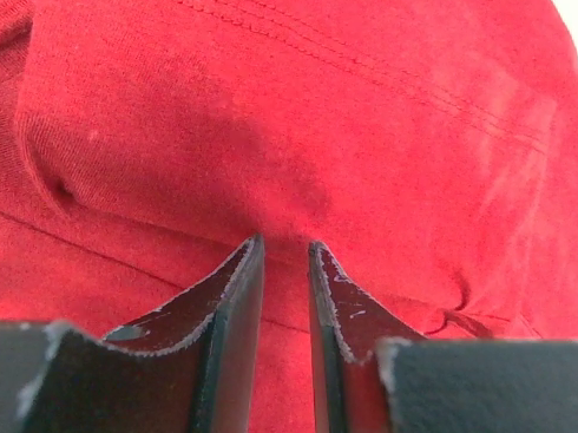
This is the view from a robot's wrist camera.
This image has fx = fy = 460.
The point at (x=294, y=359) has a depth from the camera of 19.1 centimeters.
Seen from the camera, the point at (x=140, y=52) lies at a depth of 11.9 centimeters.
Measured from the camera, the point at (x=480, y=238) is 19.2 centimeters away.
